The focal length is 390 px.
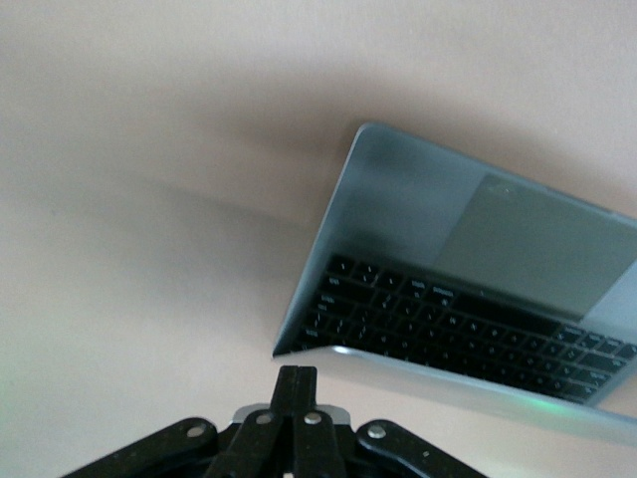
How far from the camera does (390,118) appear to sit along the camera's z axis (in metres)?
0.230

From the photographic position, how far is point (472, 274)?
281mm

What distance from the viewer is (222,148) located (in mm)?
241

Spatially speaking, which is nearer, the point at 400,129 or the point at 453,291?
the point at 400,129

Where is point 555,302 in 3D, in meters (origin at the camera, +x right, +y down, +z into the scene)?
(0.181, 0.045, 0.295)

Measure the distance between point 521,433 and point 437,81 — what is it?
35.5 centimetres

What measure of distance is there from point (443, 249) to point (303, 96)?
0.459 feet

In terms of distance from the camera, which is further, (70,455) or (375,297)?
(70,455)

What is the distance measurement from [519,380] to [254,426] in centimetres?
30.8

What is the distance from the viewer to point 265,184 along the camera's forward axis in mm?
253

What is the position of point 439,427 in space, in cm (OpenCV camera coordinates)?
(11.7, 18.3, 38.1)

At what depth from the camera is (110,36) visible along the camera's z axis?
0.208 metres

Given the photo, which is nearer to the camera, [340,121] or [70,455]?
[340,121]

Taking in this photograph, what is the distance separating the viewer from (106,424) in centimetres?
38.5

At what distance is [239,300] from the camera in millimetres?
302

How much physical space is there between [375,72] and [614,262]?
0.220 meters

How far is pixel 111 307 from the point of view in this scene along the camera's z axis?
1.007 ft

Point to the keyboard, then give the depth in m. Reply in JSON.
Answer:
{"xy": [437, 330], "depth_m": 0.310}
